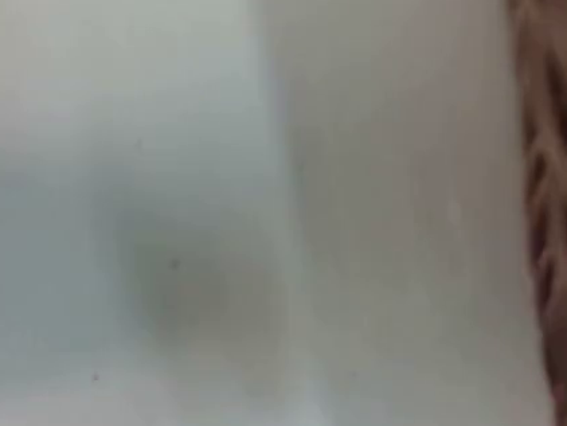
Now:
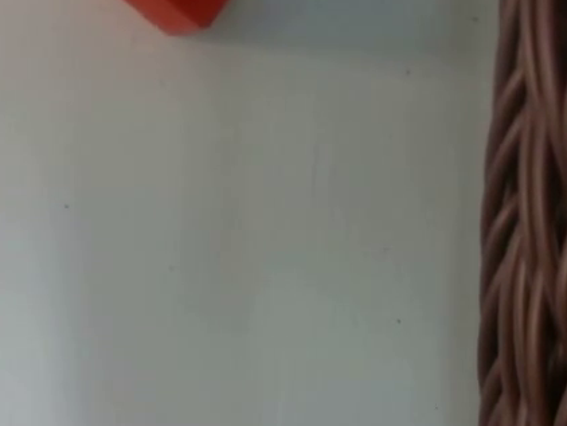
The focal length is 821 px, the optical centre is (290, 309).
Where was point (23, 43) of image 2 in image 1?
out of view
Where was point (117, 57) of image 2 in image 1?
out of view
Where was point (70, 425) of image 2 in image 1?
out of view
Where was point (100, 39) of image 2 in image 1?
out of view
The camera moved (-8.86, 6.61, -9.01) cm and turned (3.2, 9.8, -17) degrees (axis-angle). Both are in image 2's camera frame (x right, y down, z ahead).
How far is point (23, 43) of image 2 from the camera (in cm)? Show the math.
Same point in image 1: out of view, so can't triangulate
Estimated depth ≈ 18.7 cm
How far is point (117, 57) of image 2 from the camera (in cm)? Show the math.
Same point in image 1: out of view, so can't triangulate
Estimated depth ≈ 19.6 cm
